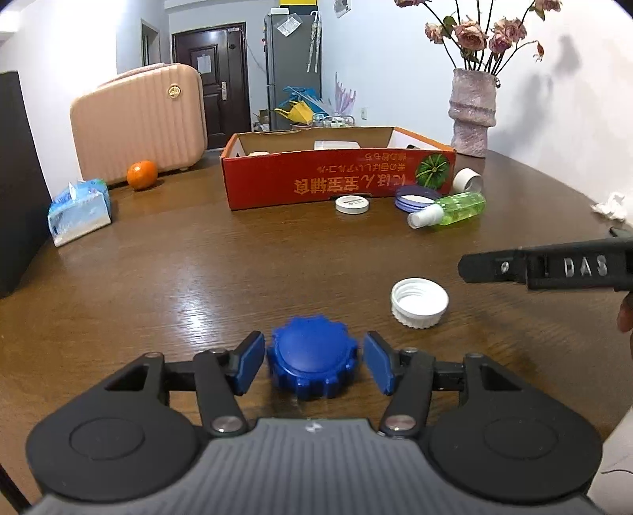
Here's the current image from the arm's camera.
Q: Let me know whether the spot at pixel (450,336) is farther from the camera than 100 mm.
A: yes
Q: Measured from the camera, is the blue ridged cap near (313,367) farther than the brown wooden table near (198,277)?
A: no
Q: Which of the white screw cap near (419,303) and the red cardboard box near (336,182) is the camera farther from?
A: The red cardboard box lies farther out.
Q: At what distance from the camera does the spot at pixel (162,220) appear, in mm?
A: It's about 351 mm away.
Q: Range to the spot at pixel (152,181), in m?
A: Estimated at 0.476 m.
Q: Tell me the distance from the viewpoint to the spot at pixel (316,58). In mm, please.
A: About 2473 mm from the camera.
